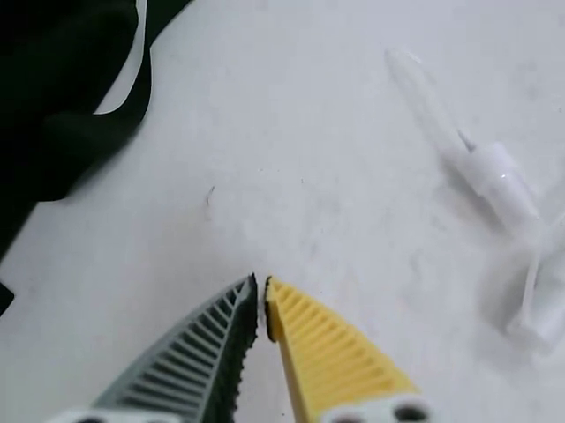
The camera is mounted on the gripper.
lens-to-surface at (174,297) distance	0.218 meters.
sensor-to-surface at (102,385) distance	0.205 meters.
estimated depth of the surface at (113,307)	0.224 meters.
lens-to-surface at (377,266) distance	0.202 meters.
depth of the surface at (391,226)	0.211 meters.
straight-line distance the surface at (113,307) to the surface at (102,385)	0.041 meters.
